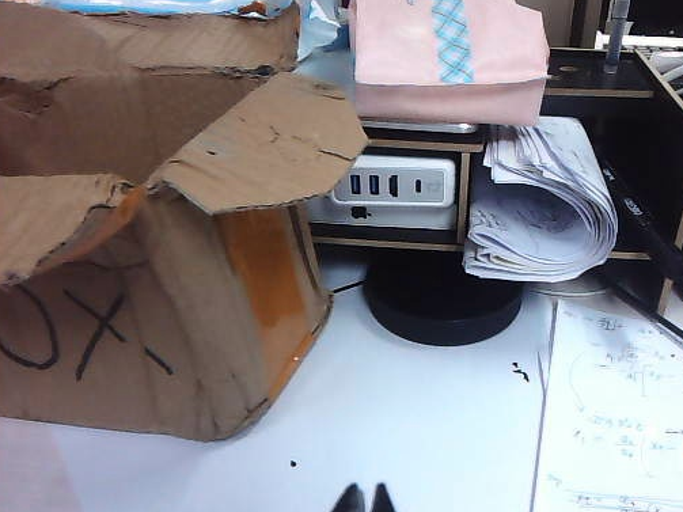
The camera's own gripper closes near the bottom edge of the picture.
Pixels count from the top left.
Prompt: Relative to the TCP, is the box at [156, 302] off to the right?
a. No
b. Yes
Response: a.

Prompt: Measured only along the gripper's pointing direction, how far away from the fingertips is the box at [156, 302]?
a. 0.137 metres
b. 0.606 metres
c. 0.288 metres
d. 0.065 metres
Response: a.

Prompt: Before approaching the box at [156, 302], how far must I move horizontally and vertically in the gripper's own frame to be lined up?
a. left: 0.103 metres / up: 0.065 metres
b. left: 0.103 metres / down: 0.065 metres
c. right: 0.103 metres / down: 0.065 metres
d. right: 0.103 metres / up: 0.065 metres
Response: b.

